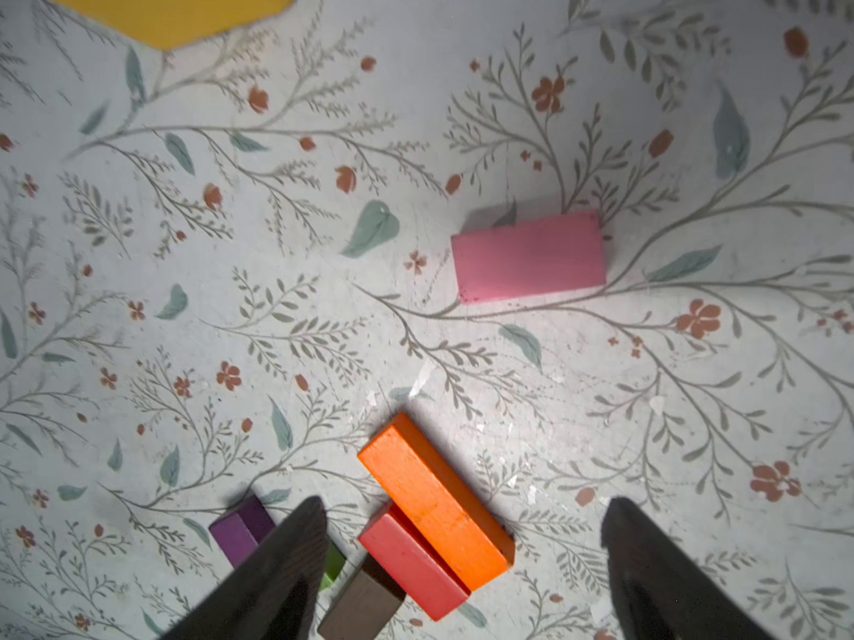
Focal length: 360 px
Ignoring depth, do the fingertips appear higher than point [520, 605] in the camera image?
yes

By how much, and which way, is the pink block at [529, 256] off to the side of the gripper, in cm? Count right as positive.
+2.2

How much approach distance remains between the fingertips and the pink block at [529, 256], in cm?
7.8

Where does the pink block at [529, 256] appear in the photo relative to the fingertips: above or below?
above

